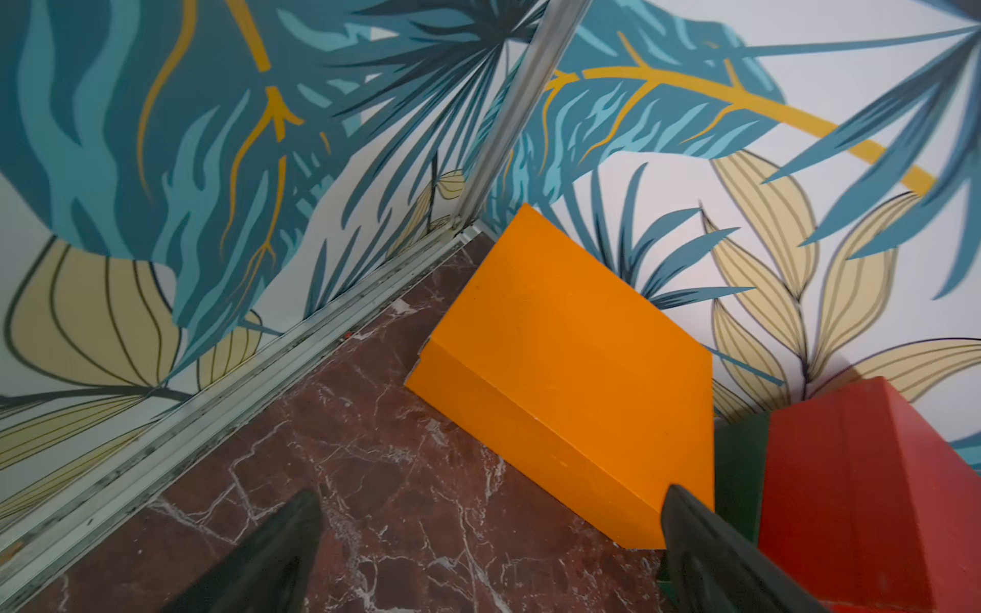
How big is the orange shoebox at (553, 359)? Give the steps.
Real size ≈ 33.4 cm
Opposite edges: (462, 292), (713, 479)
Apparent size = √((713 - 462)² + (479 - 292)²) = 313 px
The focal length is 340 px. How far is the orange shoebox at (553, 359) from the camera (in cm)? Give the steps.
Distance = focal length × real size / apparent size = 340 × 33.4 / 313 = 36.3 cm
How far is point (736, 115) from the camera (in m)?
0.372
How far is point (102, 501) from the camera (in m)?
0.269
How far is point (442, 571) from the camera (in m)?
0.329
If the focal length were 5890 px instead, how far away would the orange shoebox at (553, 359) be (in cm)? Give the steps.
Distance = focal length × real size / apparent size = 5890 × 33.4 / 313 = 628.5 cm
